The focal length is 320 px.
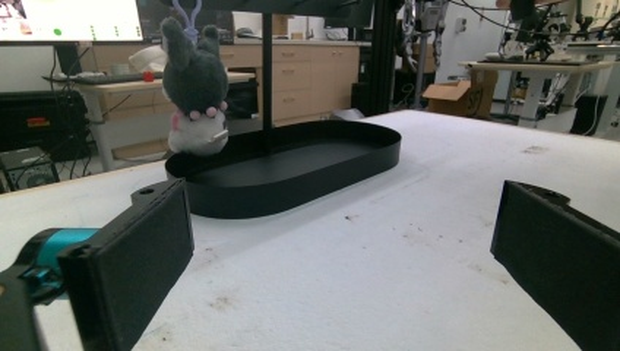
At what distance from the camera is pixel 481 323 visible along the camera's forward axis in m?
0.162

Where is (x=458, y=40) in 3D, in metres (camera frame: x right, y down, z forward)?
(1.771, -1.590, 3.727)

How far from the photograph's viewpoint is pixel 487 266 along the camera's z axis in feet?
0.674

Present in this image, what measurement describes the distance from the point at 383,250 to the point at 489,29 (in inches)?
166.72

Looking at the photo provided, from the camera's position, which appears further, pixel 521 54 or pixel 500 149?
pixel 521 54

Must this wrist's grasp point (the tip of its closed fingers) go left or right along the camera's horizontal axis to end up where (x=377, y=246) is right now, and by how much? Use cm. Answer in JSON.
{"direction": "right", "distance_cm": 3.9}

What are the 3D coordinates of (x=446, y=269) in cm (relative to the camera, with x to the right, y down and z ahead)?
(8.9, 6.1, 20.3)

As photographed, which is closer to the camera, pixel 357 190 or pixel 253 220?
pixel 253 220

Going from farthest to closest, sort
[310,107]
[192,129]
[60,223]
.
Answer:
[310,107] > [192,129] > [60,223]

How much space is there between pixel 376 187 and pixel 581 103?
9.596 feet

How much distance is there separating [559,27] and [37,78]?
11.751ft

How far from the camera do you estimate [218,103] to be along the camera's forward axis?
0.313m

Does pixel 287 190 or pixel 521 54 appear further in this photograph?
pixel 521 54

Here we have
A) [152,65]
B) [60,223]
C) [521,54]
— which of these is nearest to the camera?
[60,223]

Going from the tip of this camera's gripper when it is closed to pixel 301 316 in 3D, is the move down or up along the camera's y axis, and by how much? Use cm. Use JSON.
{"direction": "down", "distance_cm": 6.8}

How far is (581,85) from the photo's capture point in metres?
2.307

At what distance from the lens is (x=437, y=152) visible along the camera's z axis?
43.8cm

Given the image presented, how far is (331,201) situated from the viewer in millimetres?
295

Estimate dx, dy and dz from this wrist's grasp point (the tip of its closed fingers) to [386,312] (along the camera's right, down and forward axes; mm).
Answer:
(31, 67, 57)

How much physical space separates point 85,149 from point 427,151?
272.1cm

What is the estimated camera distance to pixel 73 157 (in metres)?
2.372

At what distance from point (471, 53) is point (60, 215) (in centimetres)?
428.9

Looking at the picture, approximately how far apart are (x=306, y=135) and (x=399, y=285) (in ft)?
1.025

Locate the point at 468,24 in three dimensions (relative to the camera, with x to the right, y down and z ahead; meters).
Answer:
(1.846, -1.737, 3.632)

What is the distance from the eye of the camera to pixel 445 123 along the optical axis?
61.5 centimetres

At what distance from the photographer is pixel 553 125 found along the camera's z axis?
2.145 metres

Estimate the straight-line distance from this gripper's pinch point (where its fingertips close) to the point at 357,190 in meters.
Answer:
0.207
